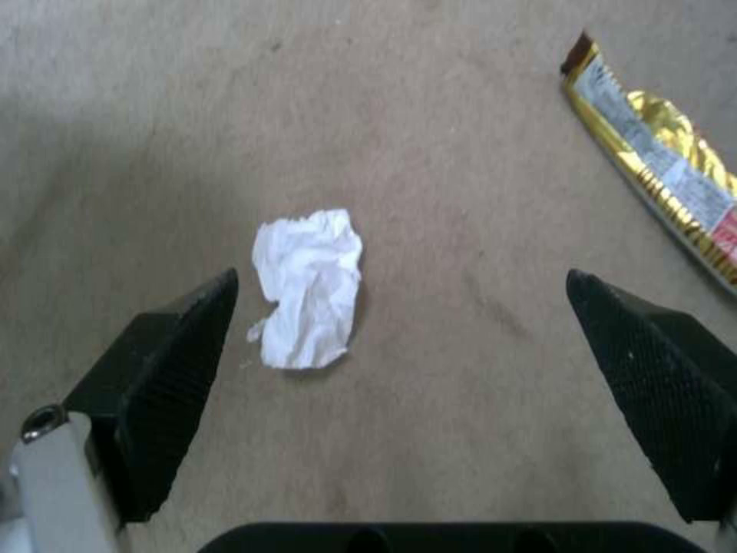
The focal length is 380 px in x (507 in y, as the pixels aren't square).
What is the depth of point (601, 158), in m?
0.33
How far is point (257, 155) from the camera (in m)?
0.33
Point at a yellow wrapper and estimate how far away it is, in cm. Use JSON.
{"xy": [660, 166], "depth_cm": 29.9}
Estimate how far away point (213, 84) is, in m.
0.35
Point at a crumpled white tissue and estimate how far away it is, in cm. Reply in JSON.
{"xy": [309, 288], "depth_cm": 26.4}
